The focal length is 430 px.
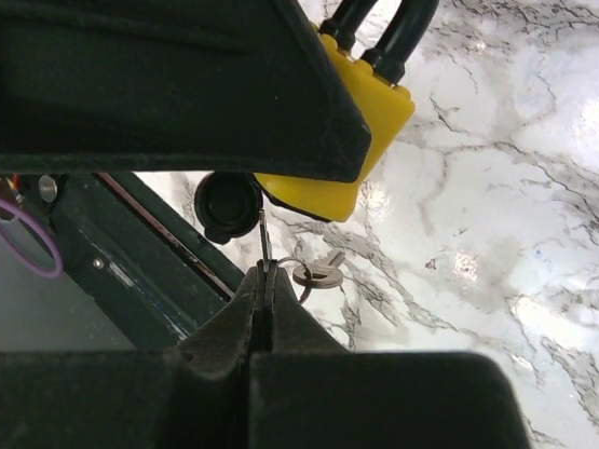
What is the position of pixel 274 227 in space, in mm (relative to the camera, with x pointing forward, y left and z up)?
(342, 20, -2)

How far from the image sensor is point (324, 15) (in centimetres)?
29.0

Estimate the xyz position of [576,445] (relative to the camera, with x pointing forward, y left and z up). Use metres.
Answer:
(0.275, -0.177, -0.141)

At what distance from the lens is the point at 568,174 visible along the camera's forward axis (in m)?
0.248

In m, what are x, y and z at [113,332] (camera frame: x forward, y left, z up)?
(0.454, 0.202, -0.118)

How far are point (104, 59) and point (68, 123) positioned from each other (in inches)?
0.49

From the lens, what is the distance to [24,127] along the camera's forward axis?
66 millimetres

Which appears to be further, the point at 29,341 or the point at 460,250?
the point at 29,341

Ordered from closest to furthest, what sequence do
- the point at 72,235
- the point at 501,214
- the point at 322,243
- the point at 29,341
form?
1. the point at 501,214
2. the point at 322,243
3. the point at 72,235
4. the point at 29,341

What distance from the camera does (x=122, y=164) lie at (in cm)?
7.2

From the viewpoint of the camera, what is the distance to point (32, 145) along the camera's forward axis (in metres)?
0.065

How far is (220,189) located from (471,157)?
19.3cm

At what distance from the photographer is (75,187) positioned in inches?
17.31

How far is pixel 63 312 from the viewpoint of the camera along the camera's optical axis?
0.489 metres

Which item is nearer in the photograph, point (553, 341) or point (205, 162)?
point (205, 162)

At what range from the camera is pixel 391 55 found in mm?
90

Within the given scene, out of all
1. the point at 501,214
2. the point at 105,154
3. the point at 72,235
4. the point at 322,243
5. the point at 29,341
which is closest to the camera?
the point at 105,154

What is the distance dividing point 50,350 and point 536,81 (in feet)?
1.886

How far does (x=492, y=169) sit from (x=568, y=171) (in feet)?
0.131

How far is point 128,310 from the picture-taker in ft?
1.428

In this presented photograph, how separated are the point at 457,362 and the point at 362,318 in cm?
29.9

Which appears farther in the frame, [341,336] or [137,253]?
[137,253]

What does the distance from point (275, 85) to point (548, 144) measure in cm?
22.8
